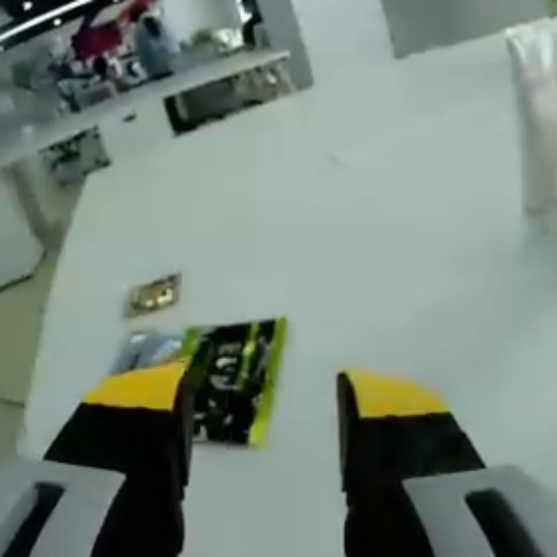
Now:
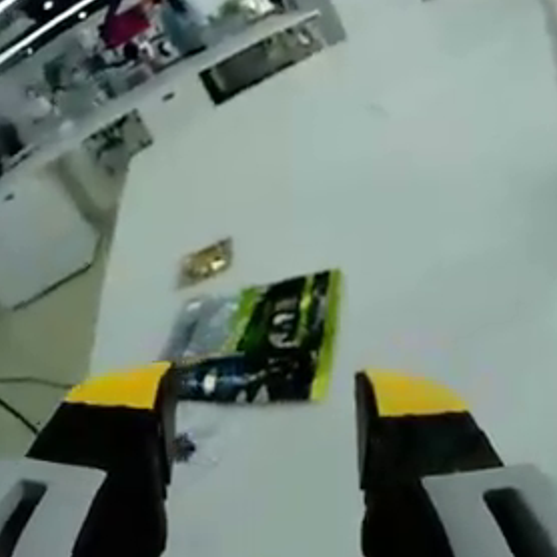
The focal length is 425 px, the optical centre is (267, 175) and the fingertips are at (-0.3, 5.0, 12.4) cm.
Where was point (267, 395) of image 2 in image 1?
[206, 436]
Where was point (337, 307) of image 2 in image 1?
[280, 357]
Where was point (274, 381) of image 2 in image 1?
[213, 423]
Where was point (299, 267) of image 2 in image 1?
[245, 313]
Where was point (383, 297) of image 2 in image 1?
[332, 344]
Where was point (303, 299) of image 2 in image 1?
[247, 345]
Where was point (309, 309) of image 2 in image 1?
[252, 356]
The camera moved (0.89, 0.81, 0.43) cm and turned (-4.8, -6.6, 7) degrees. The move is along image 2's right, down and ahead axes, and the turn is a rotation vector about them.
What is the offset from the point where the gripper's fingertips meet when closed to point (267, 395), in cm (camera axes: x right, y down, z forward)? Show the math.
Same point in image 1: (206, 436)
Lens distortion: too large to triangulate
Depth by eye ≈ 25.8 cm
Right of the camera ≈ 0.0 cm
Down from the camera ≈ 14.7 cm
From the fingertips = (right, down, depth) − fingertips = (0.0, 14.7, 25.8) − (-0.3, 5.0, 12.4) = (0.3, 9.7, 13.4) cm
Would the fingertips close on that exact spot? no
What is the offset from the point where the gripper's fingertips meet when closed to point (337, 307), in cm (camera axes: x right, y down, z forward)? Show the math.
Same point in image 1: (280, 357)
Lens distortion: too large to triangulate
Depth by eye ≈ 30.7 cm
Right of the camera ≈ 5.3 cm
Down from the camera ≈ 9.9 cm
From the fingertips = (right, down, depth) − fingertips = (5.3, 9.9, 30.7) − (-0.3, 5.0, 12.4) = (5.6, 4.9, 18.3) cm
Would the fingertips close on that exact spot? no
